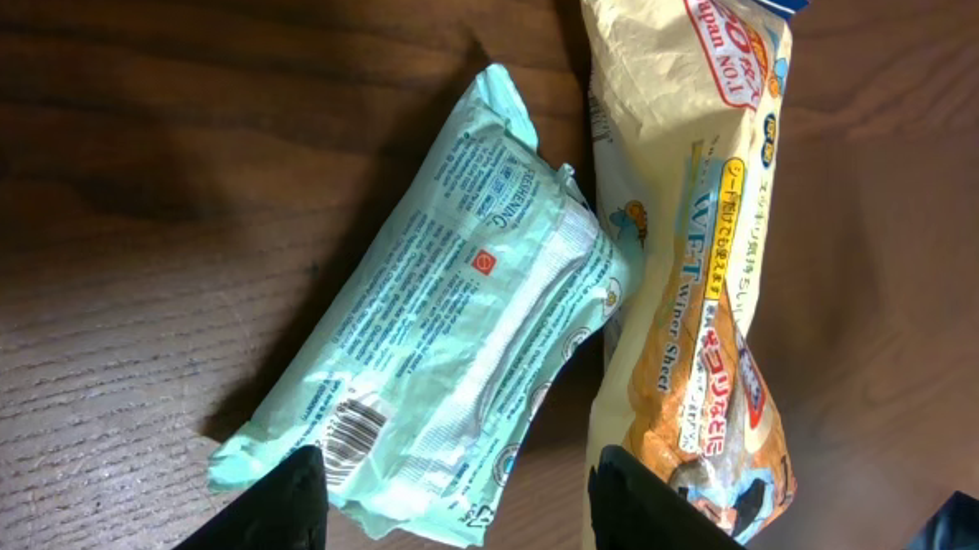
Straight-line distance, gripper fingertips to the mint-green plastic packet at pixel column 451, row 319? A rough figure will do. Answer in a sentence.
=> The straight-line distance between the gripper tips and the mint-green plastic packet at pixel column 451, row 319 is 2 in.
